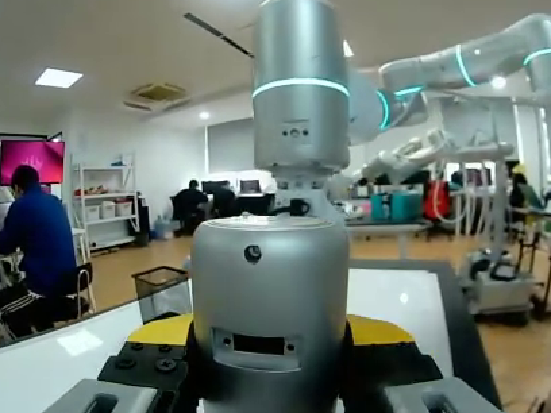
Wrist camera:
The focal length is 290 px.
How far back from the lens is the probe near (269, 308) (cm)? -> The probe near (269, 308) sits about 7.2 centimeters away.
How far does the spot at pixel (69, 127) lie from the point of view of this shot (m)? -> Estimated at 3.903 meters.
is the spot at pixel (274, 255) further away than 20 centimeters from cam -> no
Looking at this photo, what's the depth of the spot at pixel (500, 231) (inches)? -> About 66.4 inches from the camera.
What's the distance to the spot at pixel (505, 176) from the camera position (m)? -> Depth: 1.611 meters.
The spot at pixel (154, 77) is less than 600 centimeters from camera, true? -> yes
